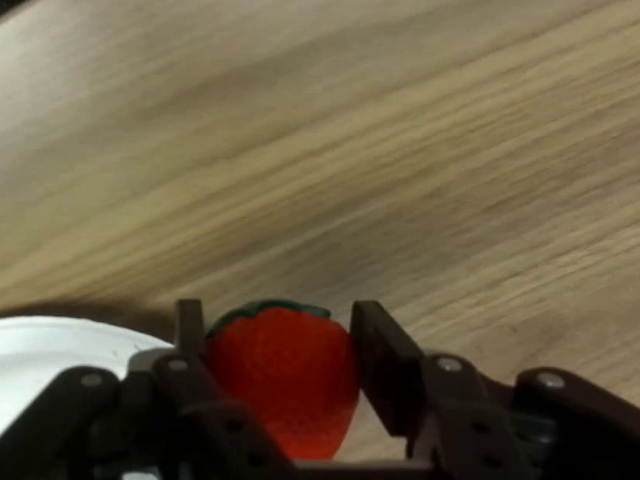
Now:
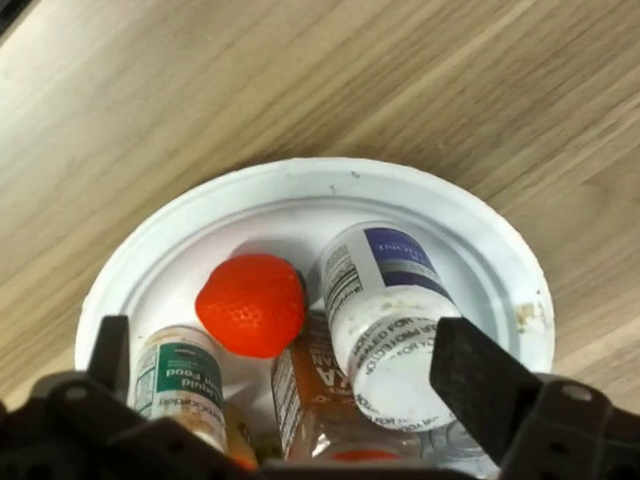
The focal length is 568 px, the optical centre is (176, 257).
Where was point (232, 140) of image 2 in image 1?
[40, 279]
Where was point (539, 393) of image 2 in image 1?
on the gripper
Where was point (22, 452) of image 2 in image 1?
on the gripper
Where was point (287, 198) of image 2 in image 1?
[72, 352]
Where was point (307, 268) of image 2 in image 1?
hidden
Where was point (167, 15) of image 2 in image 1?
out of view
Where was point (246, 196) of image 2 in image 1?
[33, 342]
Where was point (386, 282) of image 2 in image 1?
hidden
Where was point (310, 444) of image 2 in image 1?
out of view
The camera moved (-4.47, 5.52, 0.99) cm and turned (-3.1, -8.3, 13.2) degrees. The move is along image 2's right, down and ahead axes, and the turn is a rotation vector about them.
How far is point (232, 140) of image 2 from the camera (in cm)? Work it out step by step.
Match in image 1: (40, 279)
Lens distortion: small
With the camera's turn undone = (40, 279) rotated by (3.1, 8.3, -13.2) degrees = (129, 269)
Parallax in y = 269 - 140 = 129 px
Pixels from centre = 269 - 257 = 12 px
Depth = (focal length × move down - pixels from centre × move ahead) / parallax = (568 × 5.52 - 12 × 0.99) / 129 = (3135.36 - 11.88) / 129 = 3123.48 / 129 = 24.2 cm
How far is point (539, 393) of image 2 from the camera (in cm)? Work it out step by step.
Match in image 1: it moves with the camera, so can't triangulate
Depth ≈ 11.6 cm
